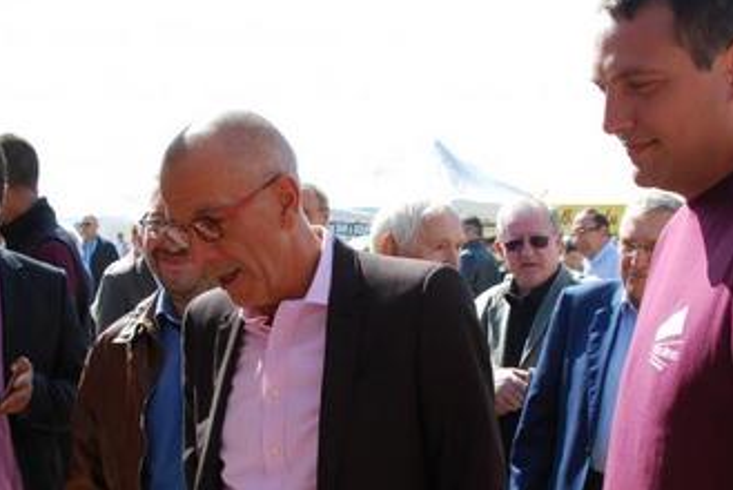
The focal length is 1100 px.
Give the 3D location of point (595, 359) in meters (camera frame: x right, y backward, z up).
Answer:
(0.70, -3.38, -0.35)

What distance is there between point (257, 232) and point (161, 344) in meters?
0.70

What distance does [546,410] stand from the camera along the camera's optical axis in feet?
12.0

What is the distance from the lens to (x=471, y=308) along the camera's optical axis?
2.19 m

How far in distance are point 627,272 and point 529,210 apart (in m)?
1.15

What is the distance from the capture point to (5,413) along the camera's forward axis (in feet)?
9.37

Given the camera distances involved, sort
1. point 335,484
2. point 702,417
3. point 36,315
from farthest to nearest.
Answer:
point 36,315
point 335,484
point 702,417

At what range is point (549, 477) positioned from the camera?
370 cm

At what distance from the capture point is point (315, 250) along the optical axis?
2153 millimetres

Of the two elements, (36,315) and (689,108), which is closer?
(689,108)

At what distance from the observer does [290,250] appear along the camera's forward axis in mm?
2099

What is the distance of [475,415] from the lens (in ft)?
6.91

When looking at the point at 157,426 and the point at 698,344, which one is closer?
the point at 698,344

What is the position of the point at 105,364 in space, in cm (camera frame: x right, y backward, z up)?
(-64, -265, -29)

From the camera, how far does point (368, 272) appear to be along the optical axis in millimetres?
2176

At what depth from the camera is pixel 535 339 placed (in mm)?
4331

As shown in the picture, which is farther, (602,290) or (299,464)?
(602,290)

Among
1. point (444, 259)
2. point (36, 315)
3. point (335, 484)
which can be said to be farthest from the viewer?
point (444, 259)

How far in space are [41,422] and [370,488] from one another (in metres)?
1.28

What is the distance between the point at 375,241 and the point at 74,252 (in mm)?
1171

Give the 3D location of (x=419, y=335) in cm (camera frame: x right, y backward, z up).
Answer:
(10, -210, -17)

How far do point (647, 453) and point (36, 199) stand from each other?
291 cm

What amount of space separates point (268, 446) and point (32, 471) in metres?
1.13
